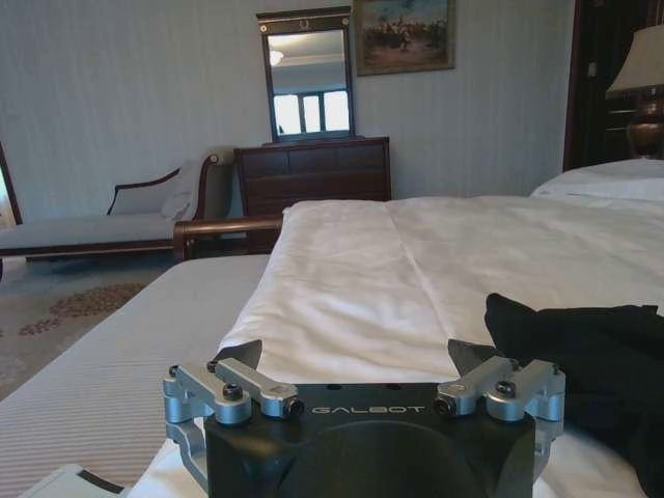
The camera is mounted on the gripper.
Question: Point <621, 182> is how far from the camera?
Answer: approximately 127.1 cm

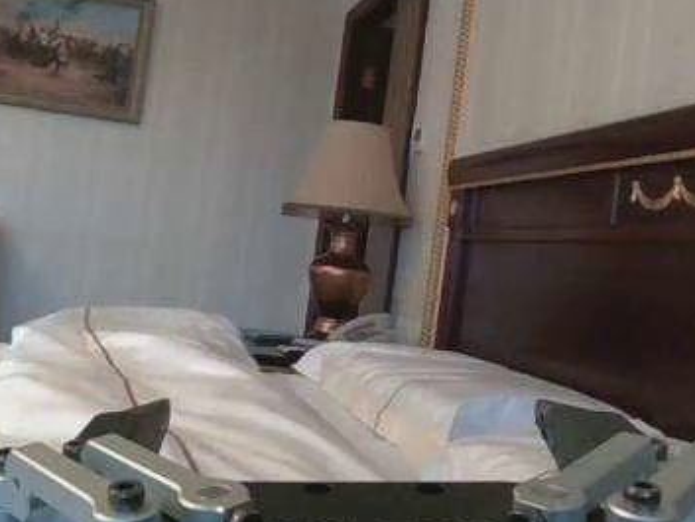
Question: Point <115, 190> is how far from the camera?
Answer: approximately 355.6 cm

